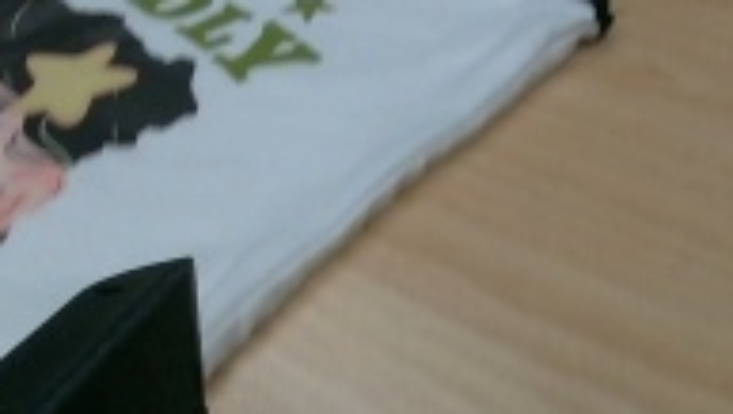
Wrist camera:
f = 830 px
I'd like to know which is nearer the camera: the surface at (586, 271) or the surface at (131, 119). It looks like the surface at (586, 271) is nearer.
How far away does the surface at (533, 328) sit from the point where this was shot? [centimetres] 18.7 cm, roughly.
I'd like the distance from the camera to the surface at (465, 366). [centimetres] Maybe 18.0 cm.
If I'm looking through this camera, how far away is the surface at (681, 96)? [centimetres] About 25.2 cm from the camera.
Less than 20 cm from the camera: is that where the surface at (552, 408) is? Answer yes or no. Yes.
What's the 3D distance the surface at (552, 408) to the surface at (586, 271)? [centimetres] Estimated: 4.2 cm.
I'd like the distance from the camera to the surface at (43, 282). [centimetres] Somewhere near 19.7 cm.
